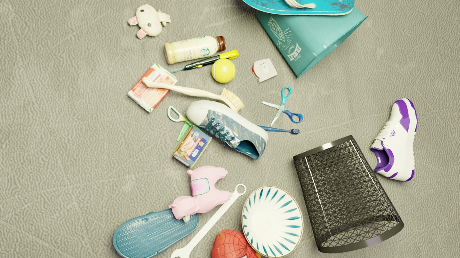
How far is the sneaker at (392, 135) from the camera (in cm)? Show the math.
Edges: (403, 98), (397, 180)
Physical size parallel to the image plane ≈ 24.2 cm
Size in pixels = √((403 - 397)² + (180 - 98)²) = 82 px
Focal length ≈ 330 px
Depth = focal length · physical size / size in pixels = 330 · 24.2 / 82 = 97.4 cm
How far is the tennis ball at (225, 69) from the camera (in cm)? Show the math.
Edges: (223, 58), (223, 83)
Physical size parallel to the image plane ≈ 6.6 cm
Size in pixels = 83 - 58 = 25 px
Depth = focal length · physical size / size in pixels = 330 · 6.6 / 25 = 87.1 cm
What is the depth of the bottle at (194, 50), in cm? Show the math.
Edges: (164, 54), (225, 43)
Physical size parallel to the image plane ≈ 16.6 cm
Size in pixels = √((225 - 164)² + (54 - 43)²) = 62 px
Depth = focal length · physical size / size in pixels = 330 · 16.6 / 62 = 88.4 cm
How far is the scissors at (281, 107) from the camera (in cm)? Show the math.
Edges: (283, 87), (298, 123)
Physical size parallel to the image plane ≈ 11.1 cm
Size in pixels = √((298 - 283)² + (123 - 87)²) = 39 px
Depth = focal length · physical size / size in pixels = 330 · 11.1 / 39 = 93.9 cm
